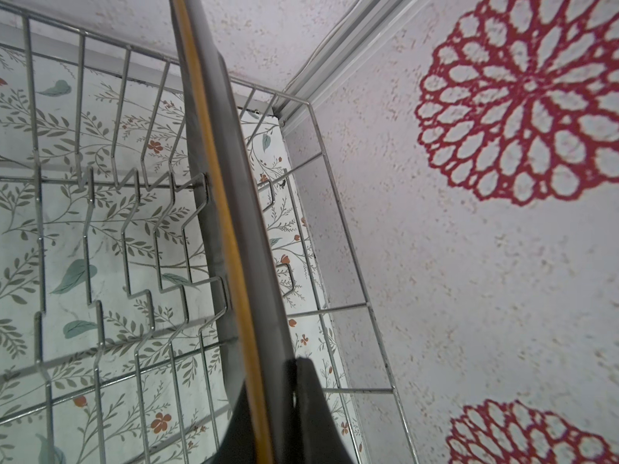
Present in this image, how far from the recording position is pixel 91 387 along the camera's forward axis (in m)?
0.183

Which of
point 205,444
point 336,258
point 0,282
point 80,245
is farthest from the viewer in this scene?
point 336,258

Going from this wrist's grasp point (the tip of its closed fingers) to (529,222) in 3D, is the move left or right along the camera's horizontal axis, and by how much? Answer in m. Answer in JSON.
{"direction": "right", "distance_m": 0.223}

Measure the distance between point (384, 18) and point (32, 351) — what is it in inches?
18.68

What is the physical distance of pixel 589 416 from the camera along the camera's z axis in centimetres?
26.1

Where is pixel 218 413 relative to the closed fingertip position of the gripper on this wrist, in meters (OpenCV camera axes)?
(-0.076, 0.112, 0.146)

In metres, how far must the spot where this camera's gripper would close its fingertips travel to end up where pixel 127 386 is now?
0.186

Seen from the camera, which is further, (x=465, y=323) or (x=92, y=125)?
(x=465, y=323)

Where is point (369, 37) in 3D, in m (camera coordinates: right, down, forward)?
(0.078, -0.245, 0.354)

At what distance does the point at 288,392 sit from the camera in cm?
7.0

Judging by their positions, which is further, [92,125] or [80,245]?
[92,125]

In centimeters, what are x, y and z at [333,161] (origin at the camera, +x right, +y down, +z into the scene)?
(3.6, -10.9, 42.9)

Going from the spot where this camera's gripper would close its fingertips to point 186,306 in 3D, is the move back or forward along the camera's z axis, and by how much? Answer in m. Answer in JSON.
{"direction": "forward", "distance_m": 0.152}

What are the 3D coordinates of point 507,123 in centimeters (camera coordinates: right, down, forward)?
(19.6, -10.3, 28.0)

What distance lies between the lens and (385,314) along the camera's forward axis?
1.268 feet

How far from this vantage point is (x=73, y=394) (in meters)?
0.175

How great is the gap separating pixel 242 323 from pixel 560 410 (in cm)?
35.4

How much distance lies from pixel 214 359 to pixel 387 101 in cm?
36.3

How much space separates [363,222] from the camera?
15.77 inches

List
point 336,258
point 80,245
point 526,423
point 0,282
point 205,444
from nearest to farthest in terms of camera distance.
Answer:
point 0,282 < point 80,245 < point 205,444 < point 526,423 < point 336,258

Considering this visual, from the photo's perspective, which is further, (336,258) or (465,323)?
(336,258)

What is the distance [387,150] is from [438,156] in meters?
0.066

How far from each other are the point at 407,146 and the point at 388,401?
0.334 meters

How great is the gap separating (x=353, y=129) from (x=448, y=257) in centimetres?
21.0

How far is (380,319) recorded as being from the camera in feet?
1.289

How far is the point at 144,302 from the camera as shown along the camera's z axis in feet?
0.730

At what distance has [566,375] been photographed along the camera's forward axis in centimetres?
26.9
